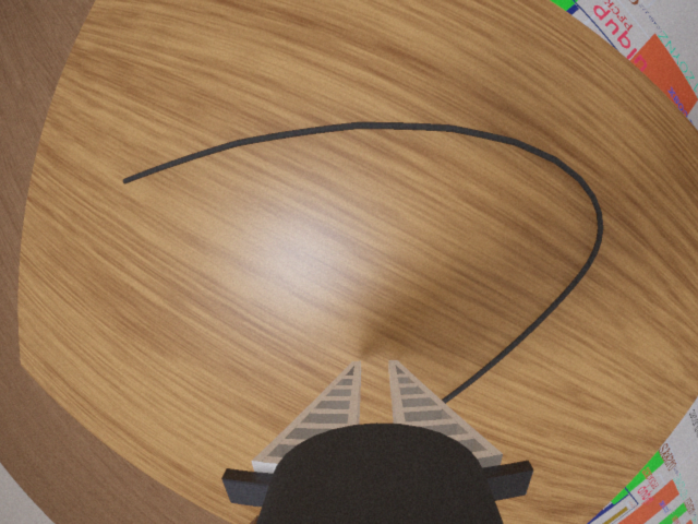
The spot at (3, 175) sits 1148 mm from the camera.
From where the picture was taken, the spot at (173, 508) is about 1441 mm away.
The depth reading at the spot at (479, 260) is 168 mm.
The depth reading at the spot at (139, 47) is 163 mm.
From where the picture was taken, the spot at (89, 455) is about 1463 mm away.
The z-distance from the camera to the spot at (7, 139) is 1105 mm.
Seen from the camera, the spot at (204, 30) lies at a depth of 158 mm.
